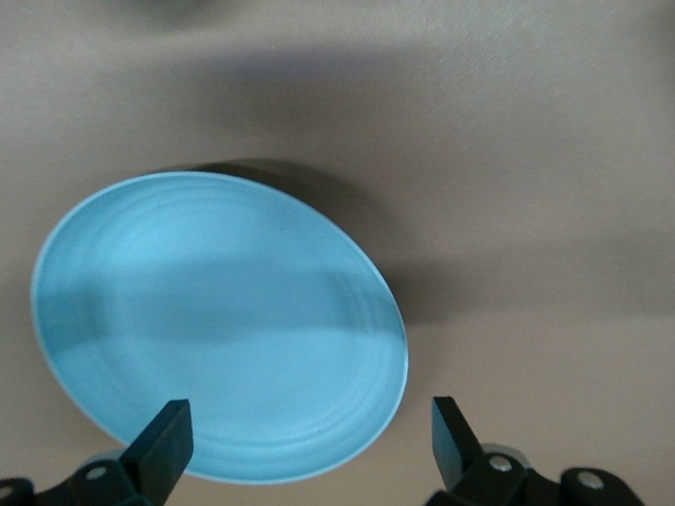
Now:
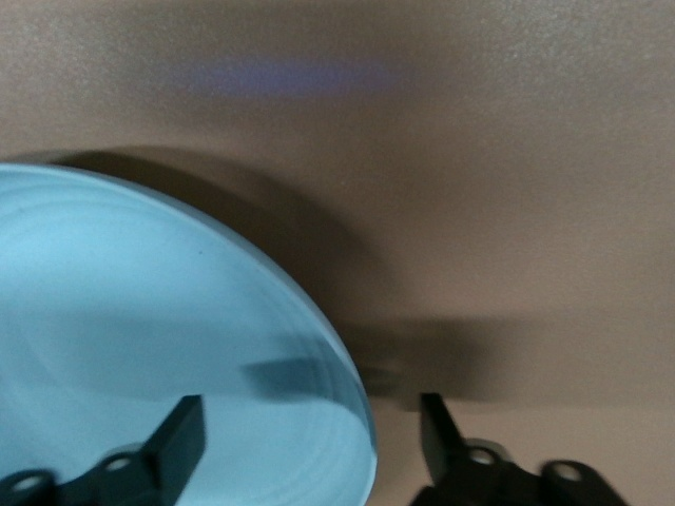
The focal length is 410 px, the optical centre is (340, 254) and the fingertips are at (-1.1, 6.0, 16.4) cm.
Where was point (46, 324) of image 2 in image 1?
[166, 291]
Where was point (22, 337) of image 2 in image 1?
[146, 303]
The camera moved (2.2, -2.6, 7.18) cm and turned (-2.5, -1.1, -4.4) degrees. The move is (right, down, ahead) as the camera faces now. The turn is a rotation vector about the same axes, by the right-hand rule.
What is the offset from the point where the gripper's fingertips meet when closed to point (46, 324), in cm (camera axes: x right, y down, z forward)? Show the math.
Match in image 1: (166, 291)
Lens distortion: small
Without the rotation = (166, 291) rotated by (2.5, 1.1, 4.4) degrees = (174, 260)
Shift in x = 174 - 46 = 128 px
Pixels from centre = 174 - 340 = -166 px
Depth = (focal length · move right - pixels from centre · move ahead) / shift = (410 · 2.2 - (-166) · 7.18) / 128 = (902 - (-1191.88)) / 128 = 2093.88 / 128 = 16.4 cm
Right of the camera = (x - centre x) · depth / focal length = (46 - 340) · 16.4 / 410 = -11.8 cm
Down from the camera = (y - centre y) · depth / focal length = (324 - 254) · 16.4 / 410 = 2.8 cm
From the fingertips = (right, down, depth) - fingertips = (-11.8, 2.8, 16.4) - (-1.1, 6.0, 16.4) = (-10.7, -3.2, 0.0) cm
Between the fingers? no
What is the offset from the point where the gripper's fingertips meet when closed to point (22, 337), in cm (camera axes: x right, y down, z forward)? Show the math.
Match in image 1: (146, 303)
Lens distortion: small
Without the rotation = (146, 303) rotated by (2.5, 1.1, 4.4) degrees = (154, 270)
Shift in x = 154 - 22 = 132 px
Pixels from centre = 154 - 340 = -186 px
Depth = (focal length · move right - pixels from centre · move ahead) / shift = (410 · 2.2 - (-186) · 7.18) / 132 = (902 - (-1335.48)) / 132 = 2237.48 / 132 = 17.0 cm
Right of the camera ≈ -13.4 cm
Down from the camera ≈ 3.5 cm
From the fingertips = (right, down, depth) - fingertips = (-13.4, 3.5, 17.0) - (-1.1, 6.0, 16.4) = (-12.3, -2.5, 0.6) cm
Between the fingers? no
